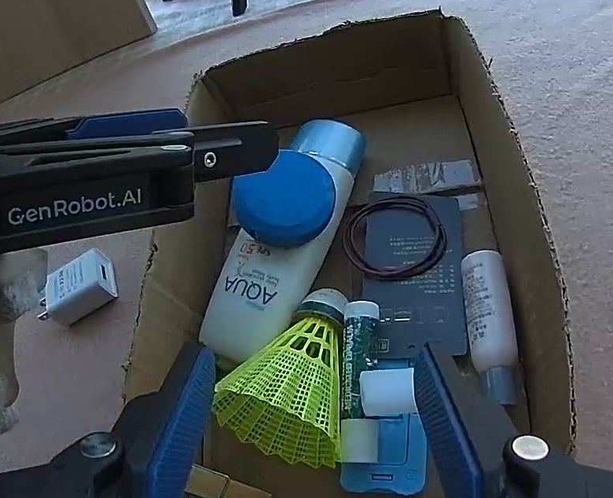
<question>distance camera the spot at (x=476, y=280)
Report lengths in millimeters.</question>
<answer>209</answer>
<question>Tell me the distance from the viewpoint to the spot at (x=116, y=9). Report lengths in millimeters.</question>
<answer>474</answer>
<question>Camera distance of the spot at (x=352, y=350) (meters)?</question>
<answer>0.201</answer>
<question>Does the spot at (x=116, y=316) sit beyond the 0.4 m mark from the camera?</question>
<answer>no</answer>
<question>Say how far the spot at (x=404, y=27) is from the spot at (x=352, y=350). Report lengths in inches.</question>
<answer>7.5</answer>
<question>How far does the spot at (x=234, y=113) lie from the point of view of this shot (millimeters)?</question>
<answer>320</answer>
